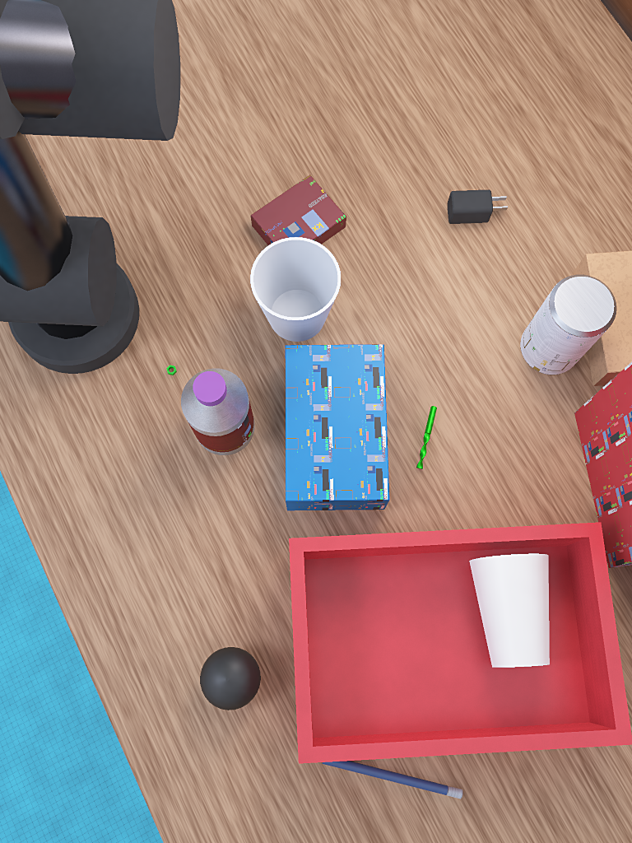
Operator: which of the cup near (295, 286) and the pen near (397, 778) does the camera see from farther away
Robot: the cup
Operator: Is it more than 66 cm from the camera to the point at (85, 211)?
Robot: yes
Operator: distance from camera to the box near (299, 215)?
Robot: 92.5 cm
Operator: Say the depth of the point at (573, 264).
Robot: 93.9 cm
